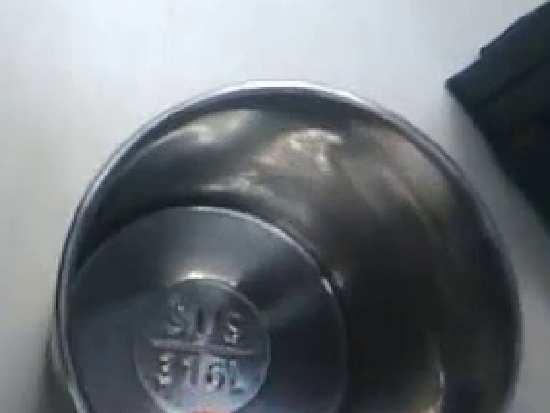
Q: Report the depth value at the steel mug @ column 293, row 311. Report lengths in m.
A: about 0.247 m
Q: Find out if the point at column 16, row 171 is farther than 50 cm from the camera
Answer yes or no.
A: no
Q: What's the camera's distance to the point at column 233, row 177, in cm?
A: about 22.5 cm
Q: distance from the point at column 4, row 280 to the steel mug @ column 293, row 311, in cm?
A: about 7.4 cm
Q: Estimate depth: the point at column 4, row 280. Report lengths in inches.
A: about 9.0 in
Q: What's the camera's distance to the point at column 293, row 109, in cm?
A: about 18.1 cm
